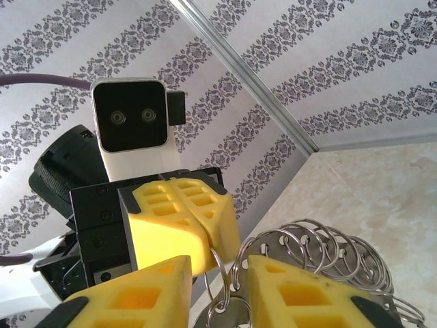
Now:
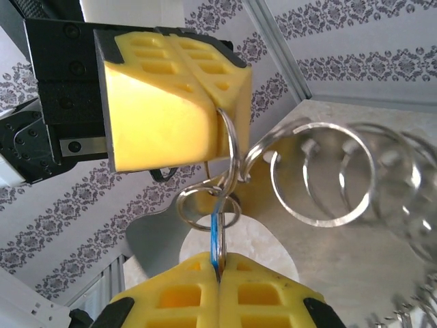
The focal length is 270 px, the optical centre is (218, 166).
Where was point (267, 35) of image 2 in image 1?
[267, 105]
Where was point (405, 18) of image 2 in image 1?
[380, 71]
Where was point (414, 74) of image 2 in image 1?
[404, 113]
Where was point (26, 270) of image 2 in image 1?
out of view
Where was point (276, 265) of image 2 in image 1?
hidden
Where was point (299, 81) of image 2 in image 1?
[304, 138]
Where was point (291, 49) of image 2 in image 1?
[290, 112]
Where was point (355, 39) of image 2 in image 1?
[343, 94]
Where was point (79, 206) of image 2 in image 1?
hidden
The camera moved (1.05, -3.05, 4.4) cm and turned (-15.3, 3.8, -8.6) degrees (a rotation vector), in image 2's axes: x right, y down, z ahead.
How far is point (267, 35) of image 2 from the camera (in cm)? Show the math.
Same point in image 1: (267, 105)
Lens distortion: small
Without the rotation = (267, 105) rotated by (15.3, -3.8, 8.6) degrees = (268, 32)
Parallax in y = 32 − 35 = -3 px, too small to triangulate
Depth ≈ 74.2 cm
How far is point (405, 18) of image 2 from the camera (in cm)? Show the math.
Same point in image 1: (380, 71)
Lens distortion: small
Without the rotation = (380, 71) rotated by (15.3, -3.8, 8.6) degrees = (394, 14)
Parallax in x = 394 − 405 = -11 px
Pixels from centre = 394 − 218 = 176 px
Depth = (focal length × move right − pixels from centre × move ahead) ÷ parallax = (270 × 1.05 − 176 × 4.4) ÷ (-11) = (283.5 − 774.4) ÷ (-11) = -490.9 ÷ (-11) = 44.6 cm
